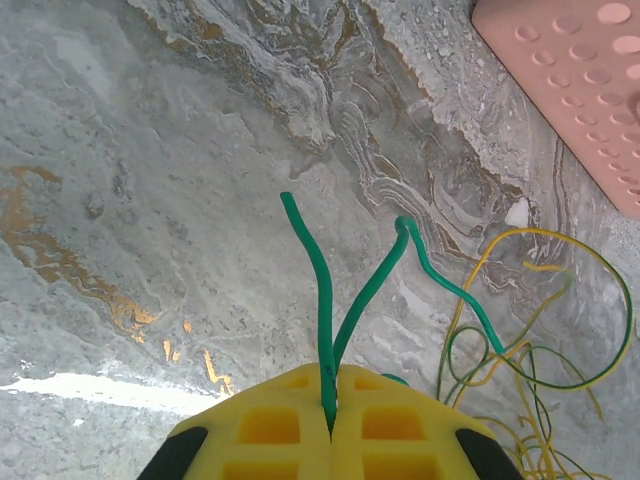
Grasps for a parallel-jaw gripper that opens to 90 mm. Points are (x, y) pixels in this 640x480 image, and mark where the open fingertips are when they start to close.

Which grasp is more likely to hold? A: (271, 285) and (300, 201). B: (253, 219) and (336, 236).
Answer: A

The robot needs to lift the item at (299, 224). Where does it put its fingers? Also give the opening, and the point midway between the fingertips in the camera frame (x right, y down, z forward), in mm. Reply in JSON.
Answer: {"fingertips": [[283, 278], [302, 212]], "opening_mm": 23, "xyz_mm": [-11, 2, 135]}

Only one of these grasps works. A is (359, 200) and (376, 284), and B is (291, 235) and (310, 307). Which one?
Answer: A

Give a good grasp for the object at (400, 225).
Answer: [[368, 205], [381, 273]]

